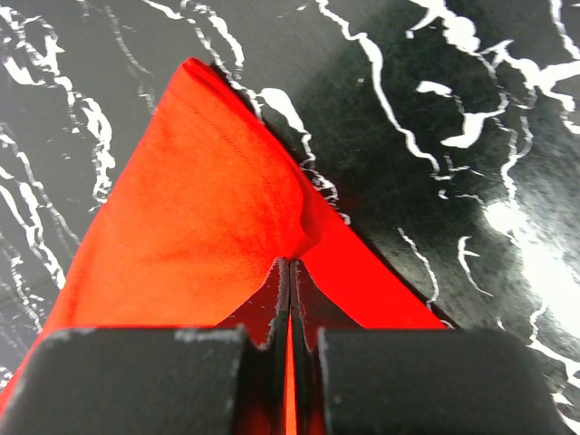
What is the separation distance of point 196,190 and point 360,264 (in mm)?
95

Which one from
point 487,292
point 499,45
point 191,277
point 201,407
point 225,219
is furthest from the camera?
point 191,277

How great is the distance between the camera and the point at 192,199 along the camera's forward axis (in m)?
0.195

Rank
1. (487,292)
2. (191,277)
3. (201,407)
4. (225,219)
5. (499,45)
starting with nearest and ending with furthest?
(201,407)
(499,45)
(487,292)
(225,219)
(191,277)

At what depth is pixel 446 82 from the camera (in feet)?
0.430

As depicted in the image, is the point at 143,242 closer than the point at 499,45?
No

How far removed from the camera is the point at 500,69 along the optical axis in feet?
0.404

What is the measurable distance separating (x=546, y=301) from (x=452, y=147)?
71mm

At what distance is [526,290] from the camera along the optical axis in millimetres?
140

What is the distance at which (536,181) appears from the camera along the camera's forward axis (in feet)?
0.420

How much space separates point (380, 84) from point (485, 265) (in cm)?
8.5

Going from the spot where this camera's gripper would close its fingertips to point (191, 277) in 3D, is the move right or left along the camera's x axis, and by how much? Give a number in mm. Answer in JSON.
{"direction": "left", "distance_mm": 59}

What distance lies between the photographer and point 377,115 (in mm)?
145

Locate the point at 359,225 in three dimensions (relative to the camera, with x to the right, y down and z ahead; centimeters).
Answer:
(3.0, 0.2, 16.2)

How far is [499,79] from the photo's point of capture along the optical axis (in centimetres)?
12.4

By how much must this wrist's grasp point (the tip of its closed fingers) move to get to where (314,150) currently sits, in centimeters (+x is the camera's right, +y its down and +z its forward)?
(1.1, -5.1, 1.1)

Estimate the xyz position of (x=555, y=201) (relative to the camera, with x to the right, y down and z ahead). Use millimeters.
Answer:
(95, -7, 127)

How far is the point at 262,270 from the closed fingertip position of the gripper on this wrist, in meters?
0.043

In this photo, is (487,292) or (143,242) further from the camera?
(143,242)

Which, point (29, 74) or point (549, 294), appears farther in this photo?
point (29, 74)

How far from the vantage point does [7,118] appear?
25.0 centimetres

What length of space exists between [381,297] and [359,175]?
2.30 inches

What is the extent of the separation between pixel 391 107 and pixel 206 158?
3.73 inches

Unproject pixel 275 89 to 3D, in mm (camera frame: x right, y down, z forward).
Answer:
(-8, -60, 160)

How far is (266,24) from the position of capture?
0.153 meters

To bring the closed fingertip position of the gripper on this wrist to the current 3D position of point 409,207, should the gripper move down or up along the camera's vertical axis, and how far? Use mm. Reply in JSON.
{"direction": "up", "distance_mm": 25}

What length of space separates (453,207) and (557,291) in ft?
0.164
